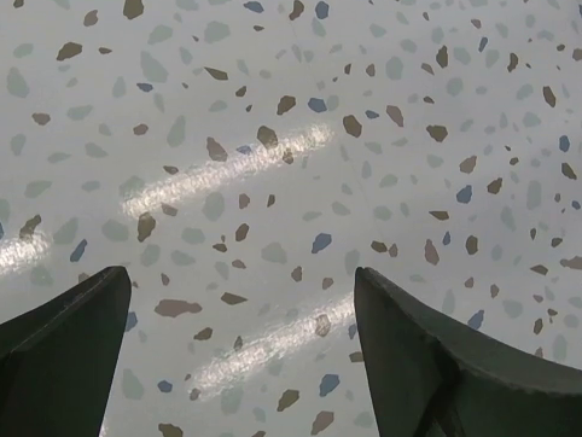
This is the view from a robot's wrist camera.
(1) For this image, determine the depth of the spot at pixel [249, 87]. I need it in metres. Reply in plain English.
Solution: The distance between the lens and the spot at pixel [249, 87] is 0.352 m.
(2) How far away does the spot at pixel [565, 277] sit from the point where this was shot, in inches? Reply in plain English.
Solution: The distance from the camera to the spot at pixel [565, 277] is 16.6 in.
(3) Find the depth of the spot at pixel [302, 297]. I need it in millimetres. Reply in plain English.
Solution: The depth of the spot at pixel [302, 297] is 349 mm.
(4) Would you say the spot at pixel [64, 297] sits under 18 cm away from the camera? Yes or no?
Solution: Yes
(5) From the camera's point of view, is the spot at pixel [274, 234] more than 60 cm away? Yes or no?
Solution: No
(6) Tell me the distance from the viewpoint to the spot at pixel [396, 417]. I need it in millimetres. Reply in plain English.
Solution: From the lens, the spot at pixel [396, 417] is about 107 mm away.
